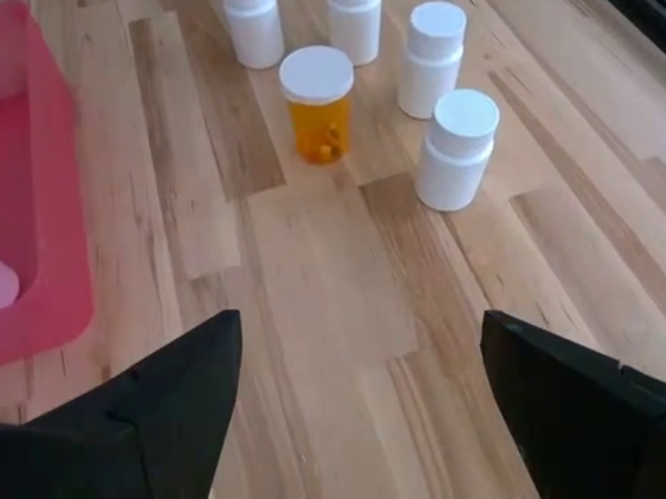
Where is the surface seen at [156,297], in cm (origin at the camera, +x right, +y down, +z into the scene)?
(-10.9, 3.0, 27.5)

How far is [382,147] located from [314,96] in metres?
0.08

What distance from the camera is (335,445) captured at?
231mm

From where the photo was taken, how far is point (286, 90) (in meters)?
0.27

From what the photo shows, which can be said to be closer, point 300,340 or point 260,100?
point 300,340

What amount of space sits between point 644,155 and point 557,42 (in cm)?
12.5

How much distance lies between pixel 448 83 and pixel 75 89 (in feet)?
0.98

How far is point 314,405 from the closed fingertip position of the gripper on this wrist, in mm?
148

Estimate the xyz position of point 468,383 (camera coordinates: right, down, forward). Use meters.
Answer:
(0.073, 0.072, 0.244)

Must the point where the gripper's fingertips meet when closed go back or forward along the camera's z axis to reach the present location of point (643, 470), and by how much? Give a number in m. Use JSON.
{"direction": "back", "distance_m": 0.048}

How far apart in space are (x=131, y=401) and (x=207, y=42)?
15.49 inches

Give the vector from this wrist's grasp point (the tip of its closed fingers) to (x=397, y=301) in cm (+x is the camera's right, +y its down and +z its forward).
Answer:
(2.9, 1.2, 15.9)

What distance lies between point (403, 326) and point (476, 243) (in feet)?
0.24

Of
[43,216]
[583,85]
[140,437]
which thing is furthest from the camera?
[583,85]

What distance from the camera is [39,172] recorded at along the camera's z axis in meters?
0.25

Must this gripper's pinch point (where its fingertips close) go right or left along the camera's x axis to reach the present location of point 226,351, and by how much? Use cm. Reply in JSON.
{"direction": "left", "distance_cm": 3.0}

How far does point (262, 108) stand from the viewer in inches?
13.69

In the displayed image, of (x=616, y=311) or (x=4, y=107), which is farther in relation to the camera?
(x=4, y=107)

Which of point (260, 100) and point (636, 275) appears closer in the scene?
point (636, 275)

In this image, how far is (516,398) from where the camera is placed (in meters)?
0.09

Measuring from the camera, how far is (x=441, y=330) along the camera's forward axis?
0.26m

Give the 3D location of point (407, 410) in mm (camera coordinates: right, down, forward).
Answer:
(39, 86, 238)

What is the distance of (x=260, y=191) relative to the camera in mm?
310

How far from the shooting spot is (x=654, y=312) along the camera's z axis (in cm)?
25.9

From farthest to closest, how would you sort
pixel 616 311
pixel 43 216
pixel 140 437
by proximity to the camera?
pixel 616 311
pixel 43 216
pixel 140 437

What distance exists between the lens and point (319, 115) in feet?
0.91

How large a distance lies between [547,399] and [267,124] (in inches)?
11.81
